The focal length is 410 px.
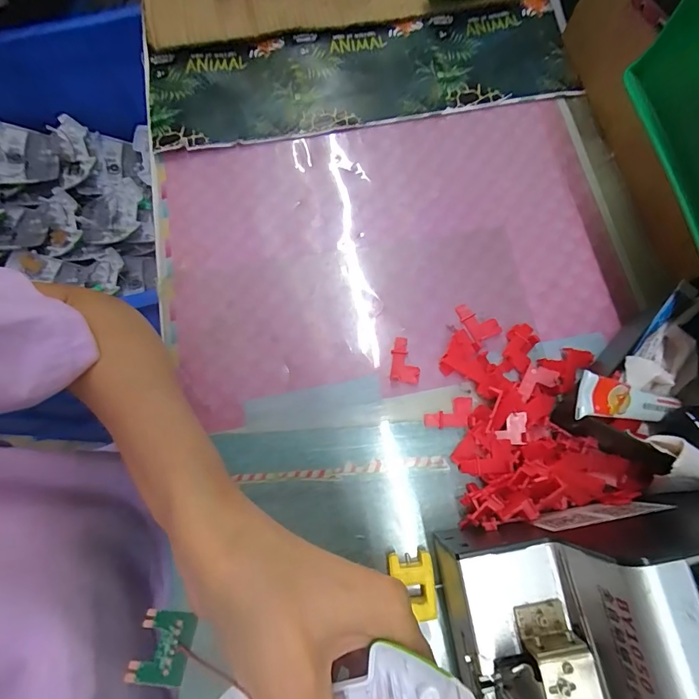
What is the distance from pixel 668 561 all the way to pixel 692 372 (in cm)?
18.5

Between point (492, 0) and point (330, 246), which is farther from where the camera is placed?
point (492, 0)

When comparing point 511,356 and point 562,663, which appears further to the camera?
point 511,356

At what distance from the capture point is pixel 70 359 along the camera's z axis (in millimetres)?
229

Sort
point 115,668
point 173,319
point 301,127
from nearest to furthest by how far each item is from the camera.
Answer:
1. point 115,668
2. point 173,319
3. point 301,127

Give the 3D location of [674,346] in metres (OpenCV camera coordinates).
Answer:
(0.235, -0.002, 0.283)

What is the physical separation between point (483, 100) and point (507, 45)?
7.6 cm

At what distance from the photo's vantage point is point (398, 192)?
0.38 m

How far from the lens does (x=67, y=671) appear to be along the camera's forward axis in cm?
21.0

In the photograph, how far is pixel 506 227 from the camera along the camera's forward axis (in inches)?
14.15

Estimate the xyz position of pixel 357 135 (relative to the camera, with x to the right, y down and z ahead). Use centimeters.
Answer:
(0.9, -20.6, 39.7)

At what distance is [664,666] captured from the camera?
0.15m

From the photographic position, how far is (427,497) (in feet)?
0.99

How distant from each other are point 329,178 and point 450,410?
0.24 meters

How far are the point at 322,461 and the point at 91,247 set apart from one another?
22.15 inches

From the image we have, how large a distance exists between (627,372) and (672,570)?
15.8 cm

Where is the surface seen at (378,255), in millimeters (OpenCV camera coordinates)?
(26, -83, 362)

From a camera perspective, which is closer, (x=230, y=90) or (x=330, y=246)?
(x=330, y=246)

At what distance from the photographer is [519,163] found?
38.2cm

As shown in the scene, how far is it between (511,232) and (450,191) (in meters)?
0.07

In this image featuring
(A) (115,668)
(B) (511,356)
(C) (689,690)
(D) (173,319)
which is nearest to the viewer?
(C) (689,690)

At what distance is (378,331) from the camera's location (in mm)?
338

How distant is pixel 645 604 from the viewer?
0.501 ft
